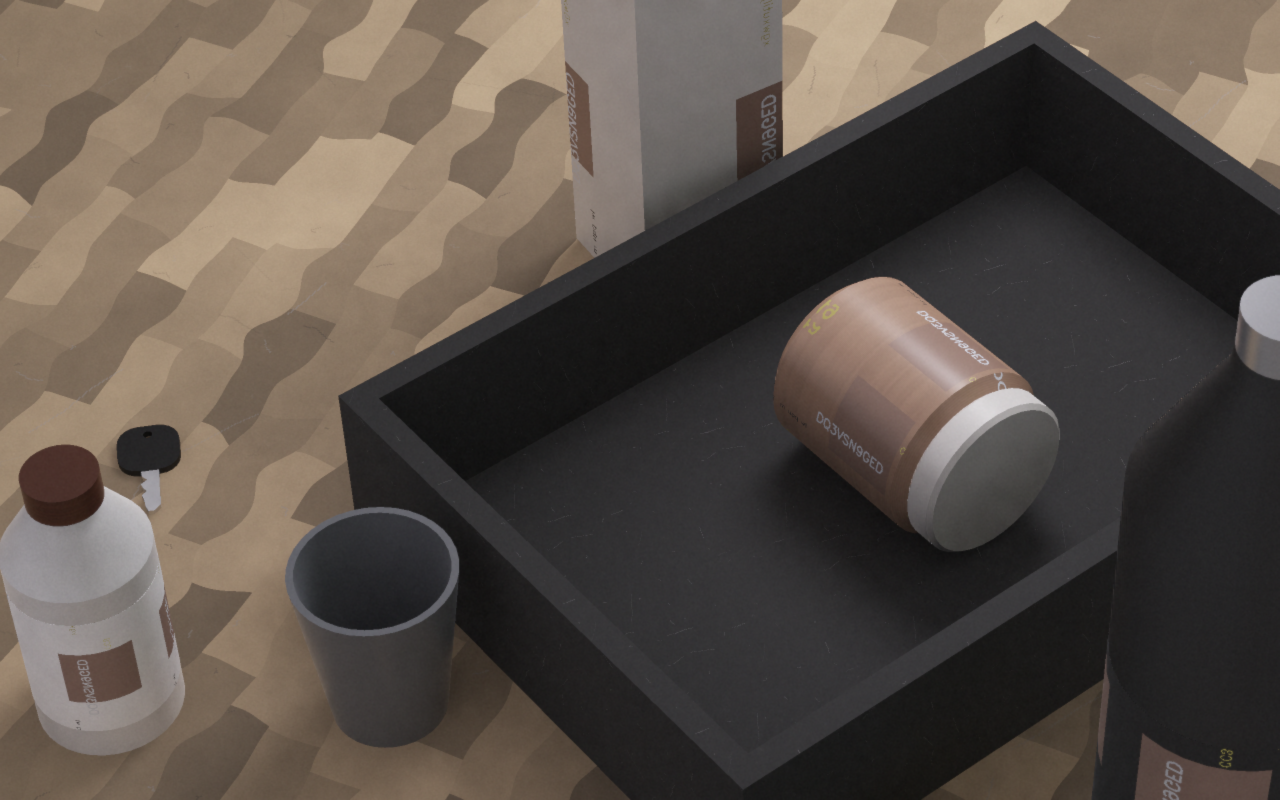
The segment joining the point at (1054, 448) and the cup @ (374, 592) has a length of 1 foot.
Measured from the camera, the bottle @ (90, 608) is 4 feet away.
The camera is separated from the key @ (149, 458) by 4 feet.
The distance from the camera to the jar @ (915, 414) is 4 feet.
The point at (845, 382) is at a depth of 4 feet.
